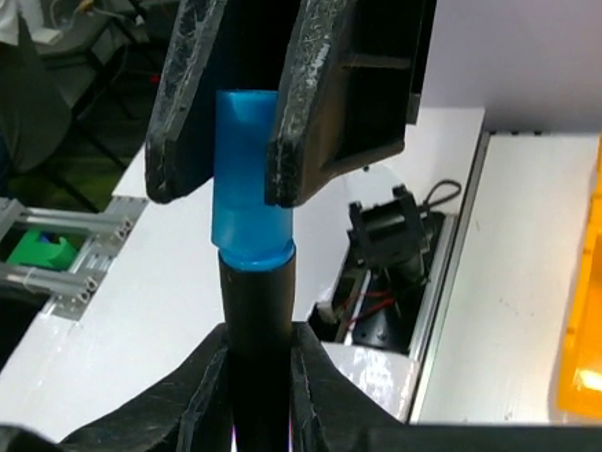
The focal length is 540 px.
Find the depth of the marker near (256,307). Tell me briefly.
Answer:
113 mm or so.
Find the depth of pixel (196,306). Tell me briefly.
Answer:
734 mm or so.
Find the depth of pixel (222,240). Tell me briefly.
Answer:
107 mm or so.
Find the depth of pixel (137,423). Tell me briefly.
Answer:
75 mm or so.
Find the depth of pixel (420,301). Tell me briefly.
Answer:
630 mm or so.
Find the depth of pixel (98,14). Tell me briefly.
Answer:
2520 mm or so.
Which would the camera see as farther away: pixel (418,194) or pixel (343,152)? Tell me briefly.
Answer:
Pixel (418,194) is further.
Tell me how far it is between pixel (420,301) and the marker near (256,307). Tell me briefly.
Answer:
Approximately 542 mm.
